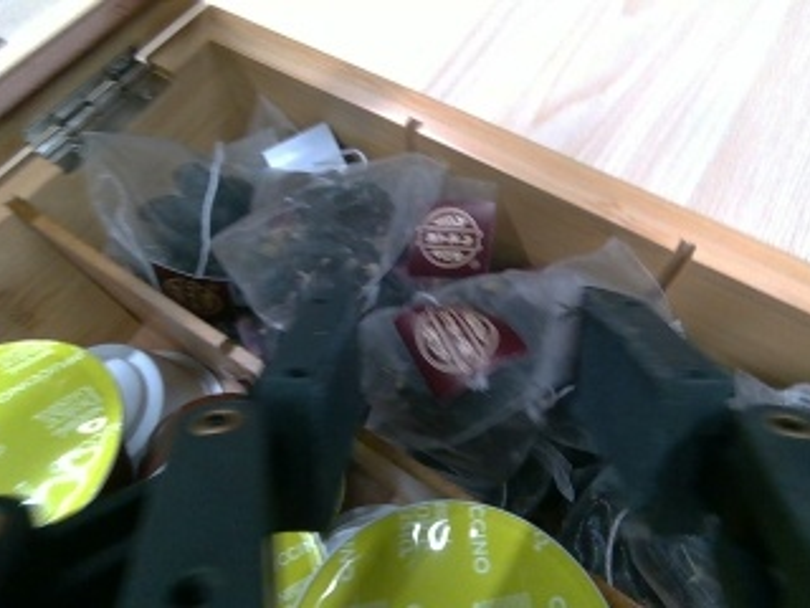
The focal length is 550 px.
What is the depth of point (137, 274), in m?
0.140
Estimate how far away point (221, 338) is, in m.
0.113
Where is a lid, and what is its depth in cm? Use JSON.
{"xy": [6, 419], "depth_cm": 10.8}
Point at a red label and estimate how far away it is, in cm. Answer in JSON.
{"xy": [459, 343], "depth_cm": 10.6}
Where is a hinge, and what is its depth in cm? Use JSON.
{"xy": [102, 105], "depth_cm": 14.4}
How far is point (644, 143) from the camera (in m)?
0.227
